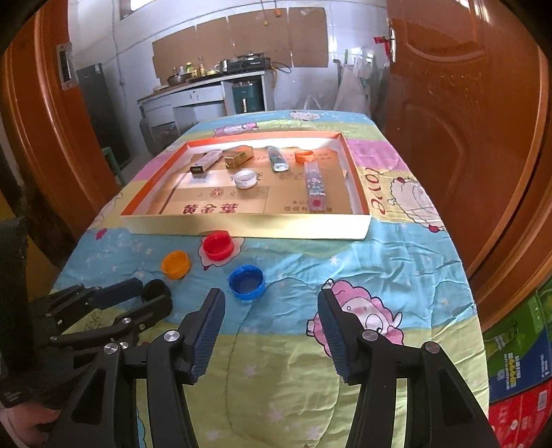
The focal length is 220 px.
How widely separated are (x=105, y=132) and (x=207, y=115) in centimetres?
137.6

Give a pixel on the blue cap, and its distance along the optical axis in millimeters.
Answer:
(246, 281), 185 millimeters

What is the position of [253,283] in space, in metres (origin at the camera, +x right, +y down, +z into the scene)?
(-0.019, 0.051, 0.183)

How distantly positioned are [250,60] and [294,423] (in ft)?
6.004

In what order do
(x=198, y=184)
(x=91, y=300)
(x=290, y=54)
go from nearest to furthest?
(x=91, y=300) < (x=198, y=184) < (x=290, y=54)

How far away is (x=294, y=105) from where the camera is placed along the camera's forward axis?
1890 millimetres

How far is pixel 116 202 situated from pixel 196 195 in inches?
7.06

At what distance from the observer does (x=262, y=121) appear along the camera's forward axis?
0.539 m

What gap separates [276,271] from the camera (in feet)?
0.633

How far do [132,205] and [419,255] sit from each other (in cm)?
36.2

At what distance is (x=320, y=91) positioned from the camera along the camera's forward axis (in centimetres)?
175.5

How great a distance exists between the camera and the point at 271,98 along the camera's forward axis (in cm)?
167.8

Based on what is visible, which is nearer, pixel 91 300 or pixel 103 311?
pixel 91 300

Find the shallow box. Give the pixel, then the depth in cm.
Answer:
(242, 230), 22.2 cm

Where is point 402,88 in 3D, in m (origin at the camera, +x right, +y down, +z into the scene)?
(0.530, -0.581, 0.674)

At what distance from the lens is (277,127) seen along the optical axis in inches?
19.40

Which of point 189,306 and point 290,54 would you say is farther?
point 290,54

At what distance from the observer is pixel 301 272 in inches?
7.48

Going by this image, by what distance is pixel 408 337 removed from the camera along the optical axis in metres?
0.133
